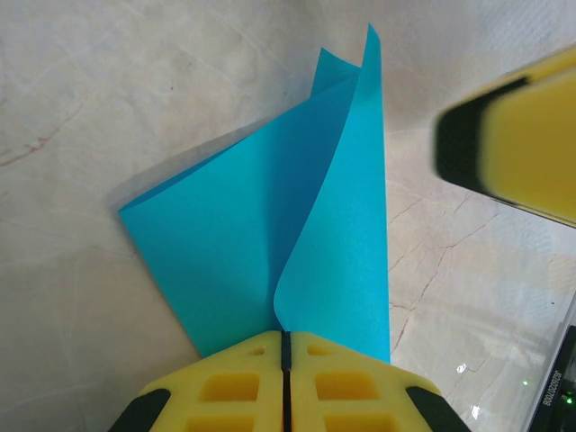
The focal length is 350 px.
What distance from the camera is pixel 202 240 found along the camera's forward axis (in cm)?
7.4

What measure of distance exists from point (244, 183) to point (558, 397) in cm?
44.1

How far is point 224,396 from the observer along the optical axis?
0.070m

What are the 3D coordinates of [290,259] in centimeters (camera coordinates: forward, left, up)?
(9.0, -0.2, -1.1)

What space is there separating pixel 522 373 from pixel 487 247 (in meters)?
0.167

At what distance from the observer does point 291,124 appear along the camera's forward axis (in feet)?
0.282

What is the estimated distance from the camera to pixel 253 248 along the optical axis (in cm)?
8.2

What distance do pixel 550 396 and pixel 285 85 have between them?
0.436 metres

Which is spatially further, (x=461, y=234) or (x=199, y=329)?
(x=461, y=234)

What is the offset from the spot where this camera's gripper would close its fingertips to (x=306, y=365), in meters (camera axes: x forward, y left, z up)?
(-0.023, -0.004, 0.006)

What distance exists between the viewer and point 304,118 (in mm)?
89

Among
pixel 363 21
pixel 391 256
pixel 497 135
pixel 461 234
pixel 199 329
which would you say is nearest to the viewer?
pixel 497 135

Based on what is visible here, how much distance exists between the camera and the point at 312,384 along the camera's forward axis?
0.063 m

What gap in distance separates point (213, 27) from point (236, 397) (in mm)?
75

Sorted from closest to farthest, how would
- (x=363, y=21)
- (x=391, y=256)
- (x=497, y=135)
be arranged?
1. (x=497, y=135)
2. (x=363, y=21)
3. (x=391, y=256)

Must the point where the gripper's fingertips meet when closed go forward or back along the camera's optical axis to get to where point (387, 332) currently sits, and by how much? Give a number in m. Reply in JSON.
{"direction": "forward", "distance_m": 0.035}

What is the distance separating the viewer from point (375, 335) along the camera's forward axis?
0.399ft

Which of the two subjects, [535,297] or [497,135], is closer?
[497,135]

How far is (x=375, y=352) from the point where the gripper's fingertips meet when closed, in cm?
4.6

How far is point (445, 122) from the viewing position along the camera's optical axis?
0.255 feet

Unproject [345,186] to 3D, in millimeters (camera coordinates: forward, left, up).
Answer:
(101, -18, 9)

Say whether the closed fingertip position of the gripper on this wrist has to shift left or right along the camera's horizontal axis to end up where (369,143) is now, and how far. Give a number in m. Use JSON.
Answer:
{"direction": "right", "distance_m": 0.025}

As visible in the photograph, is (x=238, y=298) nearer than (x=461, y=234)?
Yes

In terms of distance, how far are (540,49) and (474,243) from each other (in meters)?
0.133

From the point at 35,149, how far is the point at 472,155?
8.3 centimetres

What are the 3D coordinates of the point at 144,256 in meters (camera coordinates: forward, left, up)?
(0.067, 0.026, -0.007)

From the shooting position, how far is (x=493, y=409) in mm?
242
